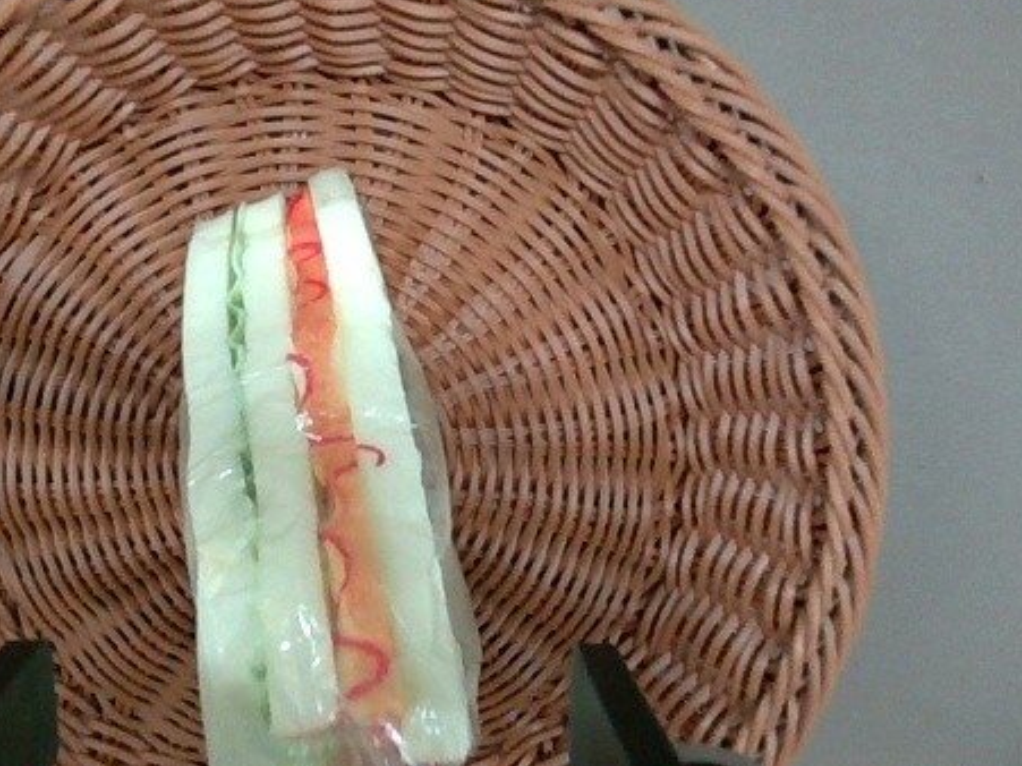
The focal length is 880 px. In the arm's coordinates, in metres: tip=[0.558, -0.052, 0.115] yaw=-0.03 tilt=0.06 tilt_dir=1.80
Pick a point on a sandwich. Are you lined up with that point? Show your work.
Sandwich: at (316, 504)
Going straight down, the gripper lands at: (319, 658)
Error right in the picture ≈ -0.001 m
Error up in the picture ≈ 0.027 m
Picture right, in the arm's axes = (cos(yaw), sin(yaw)) = (cos(-0.03), sin(-0.03)) = (1.000, -0.030)
Picture up, in the arm's axes = (-sin(yaw), cos(yaw)) = (0.030, 1.000)
Move = error right · picture right + error up · picture up = -0.001 · (1.000, -0.030) + 0.027 · (0.030, 1.000) = (0.000, 0.027) m
Goal = tip + move = (0.558, -0.052) + (0.000, 0.027) = (0.558, -0.025) m
Distance to move = √(0.000² + 0.027²) = 0.027 m
Lined up (within 0.02 m)? 0.027 ≥ 0.02, so no
